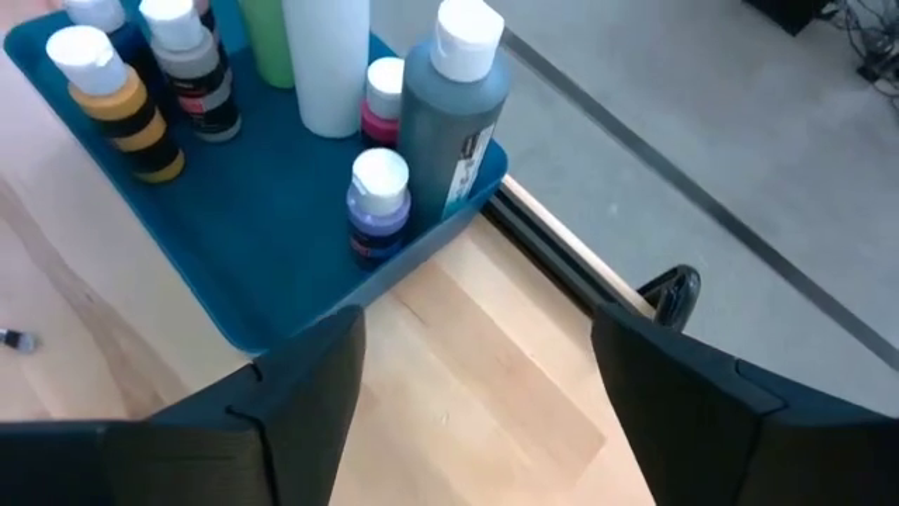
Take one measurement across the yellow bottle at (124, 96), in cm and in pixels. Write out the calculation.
Physical size ≈ 3.2 cm
Edges: (95, 121), (142, 83)
Size in pixels = √((142 − 95)² + (121 − 83)²) = 60 px
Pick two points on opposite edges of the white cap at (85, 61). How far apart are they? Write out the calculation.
Physical size ≈ 2.6 cm
Edges: (68, 76), (110, 43)
Size in pixels = √((110 − 68)² + (76 − 43)²) = 53 px
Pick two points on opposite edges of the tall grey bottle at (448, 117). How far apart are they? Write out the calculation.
Physical size ≈ 4.5 cm
Edges: (400, 113), (497, 121)
Size in pixels = √((497 − 400)² + (121 − 113)²) = 97 px
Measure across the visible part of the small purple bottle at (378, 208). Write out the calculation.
Physical size ≈ 3.1 cm
Edges: (349, 208), (409, 208)
Size in pixels = 409 − 349 = 60 px
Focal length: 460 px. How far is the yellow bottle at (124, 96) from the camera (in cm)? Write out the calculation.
Distance from the camera = focal length × physical size ÷ size in pixels = 460 × 3.2 ÷ 60 = 24.5 cm
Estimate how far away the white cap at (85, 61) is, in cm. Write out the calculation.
Distance from the camera = focal length × physical size ÷ size in pixels = 460 × 2.6 ÷ 53 = 22.6 cm
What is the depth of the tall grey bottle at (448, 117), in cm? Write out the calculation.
Distance from the camera = focal length × physical size ÷ size in pixels = 460 × 4.5 ÷ 97 = 21.3 cm
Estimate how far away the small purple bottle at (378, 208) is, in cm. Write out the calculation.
Distance from the camera = focal length × physical size ÷ size in pixels = 460 × 3.1 ÷ 60 = 23.8 cm
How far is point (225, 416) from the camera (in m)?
0.059
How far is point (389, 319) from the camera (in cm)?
29.2
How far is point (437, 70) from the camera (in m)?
0.196
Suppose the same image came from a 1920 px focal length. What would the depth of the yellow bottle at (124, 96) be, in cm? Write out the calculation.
Distance from the camera = focal length × physical size ÷ size in pixels = 1920 × 3.2 ÷ 60 = 102.4 cm
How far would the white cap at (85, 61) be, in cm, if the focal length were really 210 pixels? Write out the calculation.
Distance from the camera = focal length × physical size ÷ size in pixels = 210 × 2.6 ÷ 53 = 10.3 cm
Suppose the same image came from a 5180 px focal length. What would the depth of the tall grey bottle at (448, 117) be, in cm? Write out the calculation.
Distance from the camera = focal length × physical size ÷ size in pixels = 5180 × 4.5 ÷ 97 = 240.3 cm
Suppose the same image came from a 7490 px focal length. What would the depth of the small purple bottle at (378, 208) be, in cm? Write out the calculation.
Distance from the camera = focal length × physical size ÷ size in pixels = 7490 × 3.1 ÷ 60 = 387.0 cm
